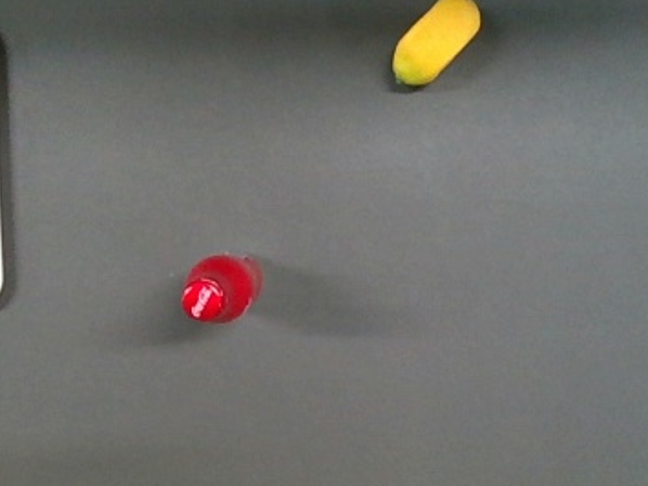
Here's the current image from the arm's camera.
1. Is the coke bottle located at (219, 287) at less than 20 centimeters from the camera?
nope
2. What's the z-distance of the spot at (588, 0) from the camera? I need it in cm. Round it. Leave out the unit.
65
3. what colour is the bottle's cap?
red
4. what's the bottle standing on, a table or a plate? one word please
table
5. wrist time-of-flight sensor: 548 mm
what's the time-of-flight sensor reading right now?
the time-of-flight sensor reads 548 mm.
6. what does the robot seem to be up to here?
probably picking up tabletop objects
